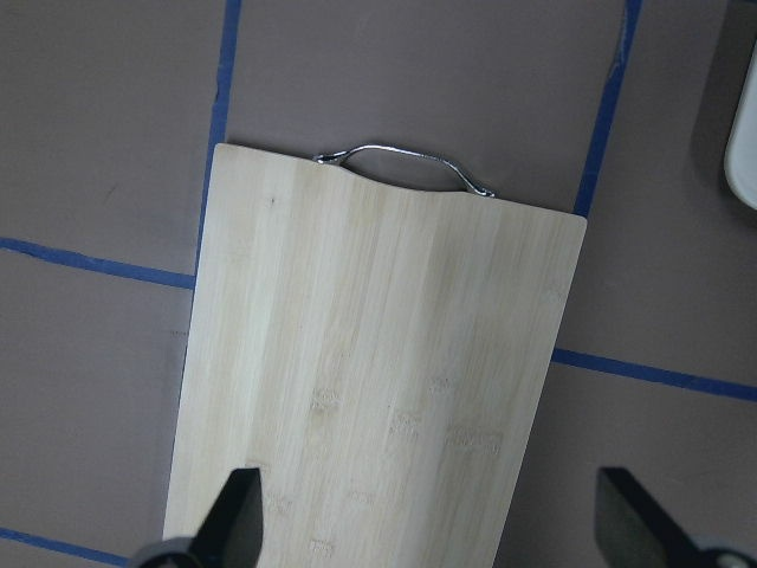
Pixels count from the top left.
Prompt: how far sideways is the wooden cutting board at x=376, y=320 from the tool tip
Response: Left by 1.7 cm

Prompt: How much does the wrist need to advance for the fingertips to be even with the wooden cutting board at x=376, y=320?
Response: 20.5 cm

